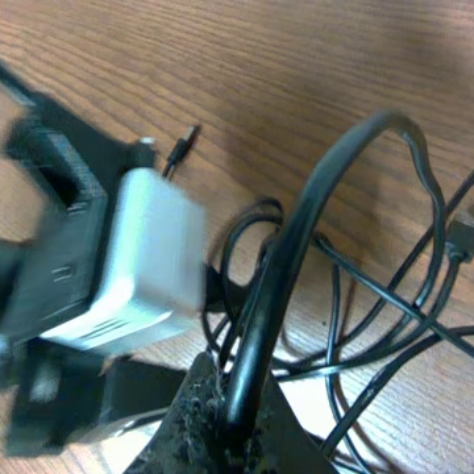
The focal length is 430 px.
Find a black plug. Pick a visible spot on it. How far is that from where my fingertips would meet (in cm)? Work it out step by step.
Where the fingertips would meet: pixel (217, 392), depth ≈ 9.5 cm
Black plug: pixel (464, 235), depth ≈ 24.5 cm
Ahead = object depth - fingertip depth = 24.5 - 9.5 = 15.0 cm
Right of the fingertips ≈ 14.2 cm
Down from the fingertips ≈ -3.5 cm
Straight-line distance = √(ahead² + right² + down²) = √(15.0² + 14.2² + (-3.5)²) = 20.9 cm
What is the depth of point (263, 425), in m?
0.062
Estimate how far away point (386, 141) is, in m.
0.279
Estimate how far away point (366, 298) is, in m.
0.271
